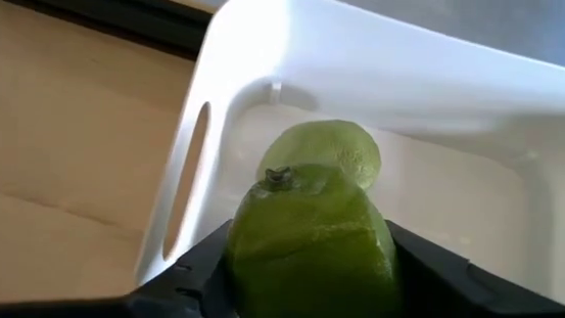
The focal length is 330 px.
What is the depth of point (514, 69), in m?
0.13
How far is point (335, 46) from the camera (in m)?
0.13
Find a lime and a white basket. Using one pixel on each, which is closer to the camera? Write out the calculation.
Lime: pixel (311, 251), depth ≈ 7.0 cm
White basket: pixel (480, 117), depth ≈ 15.7 cm
Comparison: 7.0 < 15.7
Closer to the camera: lime
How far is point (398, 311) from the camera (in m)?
0.08
